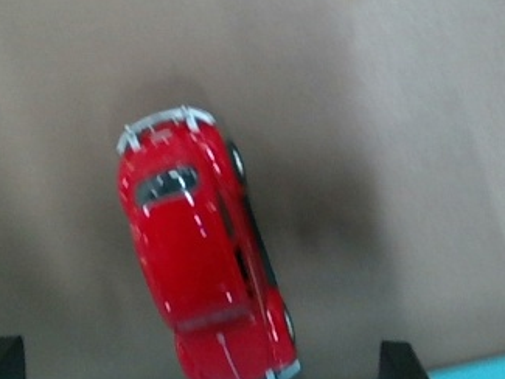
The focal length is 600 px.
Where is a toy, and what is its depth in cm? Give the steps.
Location: (184, 185)
Endpoints: (144, 272), (260, 237)
Apparent size = sqrt((260 - 144)^2 + (272 - 237)^2) = 121 px
True size ≈ 4.6 cm
Distance from the camera = focal length * true size / apparent size = 600 * 4.6 / 121 = 22.8 cm
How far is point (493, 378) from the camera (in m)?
0.219
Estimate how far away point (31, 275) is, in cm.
25.7
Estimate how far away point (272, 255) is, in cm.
24.6
